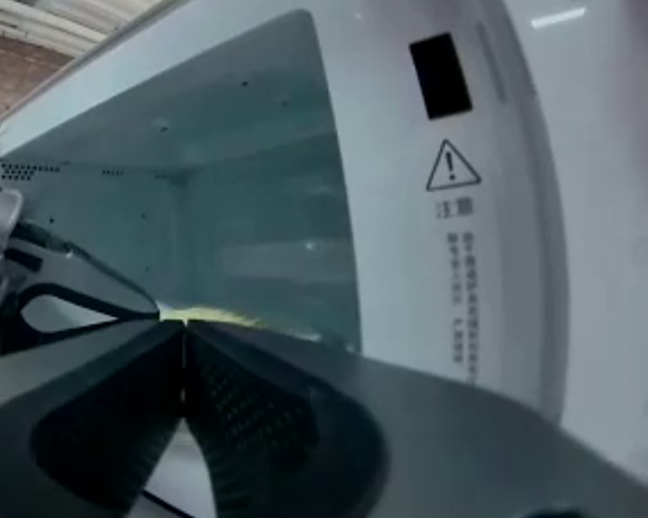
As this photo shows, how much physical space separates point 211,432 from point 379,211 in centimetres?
8.0

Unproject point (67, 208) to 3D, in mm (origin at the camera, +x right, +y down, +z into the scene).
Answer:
(-223, -33, 247)

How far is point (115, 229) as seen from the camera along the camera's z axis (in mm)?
308

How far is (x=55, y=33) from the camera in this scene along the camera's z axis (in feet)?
4.806

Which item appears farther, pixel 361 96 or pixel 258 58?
pixel 258 58

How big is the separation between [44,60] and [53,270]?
2647 millimetres

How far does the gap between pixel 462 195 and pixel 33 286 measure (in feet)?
0.583

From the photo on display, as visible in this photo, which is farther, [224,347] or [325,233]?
[325,233]

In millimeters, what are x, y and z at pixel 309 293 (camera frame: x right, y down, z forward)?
(-15, 36, 380)

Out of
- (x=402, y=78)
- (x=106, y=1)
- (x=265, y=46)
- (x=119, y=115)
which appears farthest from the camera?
(x=106, y=1)

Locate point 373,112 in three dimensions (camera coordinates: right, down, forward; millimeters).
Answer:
(14, -36, 87)

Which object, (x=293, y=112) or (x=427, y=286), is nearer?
(x=427, y=286)

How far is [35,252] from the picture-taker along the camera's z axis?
13.7cm

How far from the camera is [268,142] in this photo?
0.334m

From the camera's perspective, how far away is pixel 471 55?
0.076m

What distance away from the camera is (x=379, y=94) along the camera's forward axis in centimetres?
8.5

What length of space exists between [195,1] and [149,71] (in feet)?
0.112

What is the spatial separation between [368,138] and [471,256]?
0.038m

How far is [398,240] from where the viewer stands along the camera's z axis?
92 mm

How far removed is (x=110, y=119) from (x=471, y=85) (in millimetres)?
157

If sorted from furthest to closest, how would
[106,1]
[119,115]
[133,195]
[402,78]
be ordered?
[106,1]
[133,195]
[119,115]
[402,78]

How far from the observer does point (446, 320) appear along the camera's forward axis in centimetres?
9.2

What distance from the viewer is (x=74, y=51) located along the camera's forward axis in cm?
173.6
